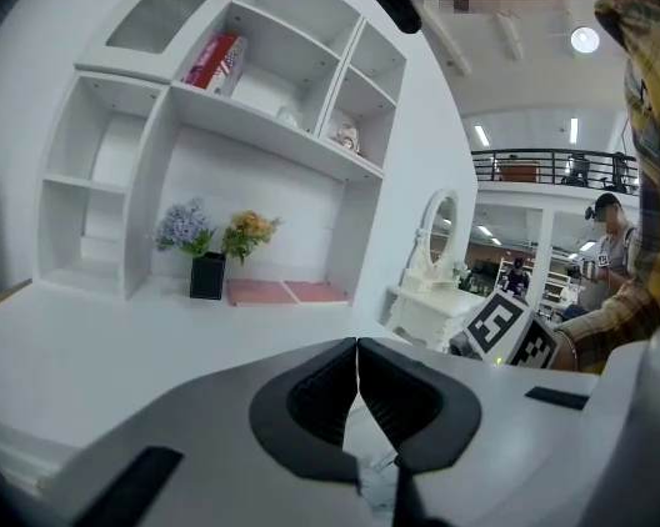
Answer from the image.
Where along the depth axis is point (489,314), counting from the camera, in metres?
approximately 0.153 metres
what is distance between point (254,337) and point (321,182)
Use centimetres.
approximately 63.0 centimetres
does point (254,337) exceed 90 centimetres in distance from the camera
no
